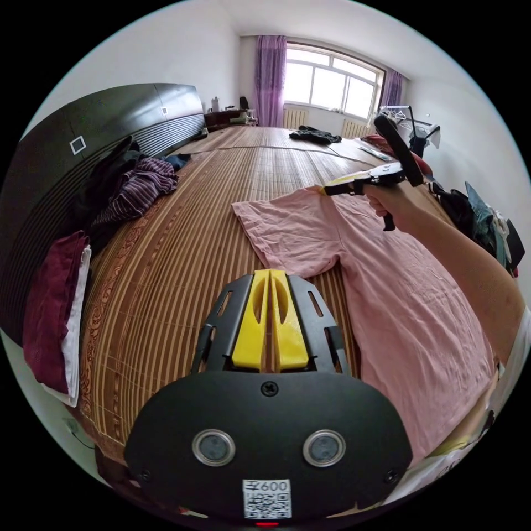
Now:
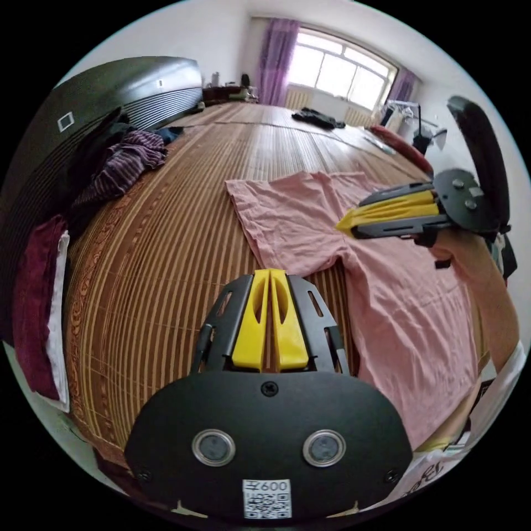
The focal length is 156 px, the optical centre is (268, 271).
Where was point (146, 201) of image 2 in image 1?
[162, 222]
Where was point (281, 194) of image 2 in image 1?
[283, 210]
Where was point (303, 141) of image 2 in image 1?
[301, 160]
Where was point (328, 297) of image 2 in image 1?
[328, 298]
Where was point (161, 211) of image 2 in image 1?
[176, 230]
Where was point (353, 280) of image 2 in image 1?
[349, 279]
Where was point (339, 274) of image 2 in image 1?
[337, 275]
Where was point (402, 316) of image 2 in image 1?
[404, 312]
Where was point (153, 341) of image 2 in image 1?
[169, 339]
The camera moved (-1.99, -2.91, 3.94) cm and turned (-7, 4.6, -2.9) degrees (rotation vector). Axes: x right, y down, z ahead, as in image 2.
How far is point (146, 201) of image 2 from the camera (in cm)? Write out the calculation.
Match in image 1: (162, 222)
Lens distortion: too large to triangulate
Estimated depth ~ 34.9 cm
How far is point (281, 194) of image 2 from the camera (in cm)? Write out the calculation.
Match in image 1: (283, 210)
Lens distortion: too large to triangulate
Estimated depth ~ 38.4 cm
